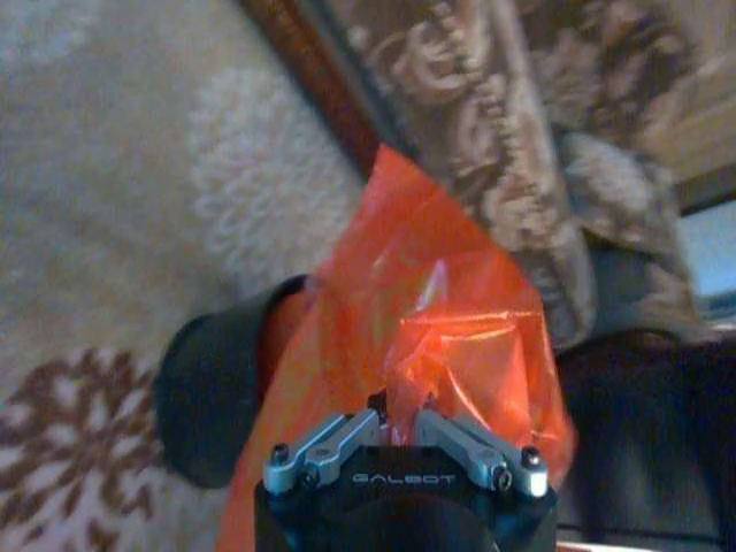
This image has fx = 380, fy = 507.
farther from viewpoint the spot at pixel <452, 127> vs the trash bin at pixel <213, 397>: the spot at pixel <452, 127>
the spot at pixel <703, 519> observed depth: 57.2 centimeters
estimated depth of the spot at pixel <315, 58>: 81.3 centimeters
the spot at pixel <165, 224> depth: 63.8 centimeters
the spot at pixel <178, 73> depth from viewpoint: 70.4 centimeters
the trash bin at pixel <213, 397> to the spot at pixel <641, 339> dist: 131.5 centimeters
